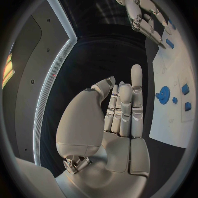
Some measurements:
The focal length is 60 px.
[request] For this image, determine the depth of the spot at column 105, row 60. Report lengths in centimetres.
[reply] Roughly 80.5 cm.
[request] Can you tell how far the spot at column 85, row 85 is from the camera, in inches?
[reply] Looks like 32.0 in.
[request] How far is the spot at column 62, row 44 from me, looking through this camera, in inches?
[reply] Maybe 52.5 in.
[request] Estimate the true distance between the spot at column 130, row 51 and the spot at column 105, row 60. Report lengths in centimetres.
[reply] Estimated: 43.2 cm.
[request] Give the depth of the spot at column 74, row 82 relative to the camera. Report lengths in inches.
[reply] About 36.4 in from the camera.
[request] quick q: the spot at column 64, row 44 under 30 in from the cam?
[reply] no
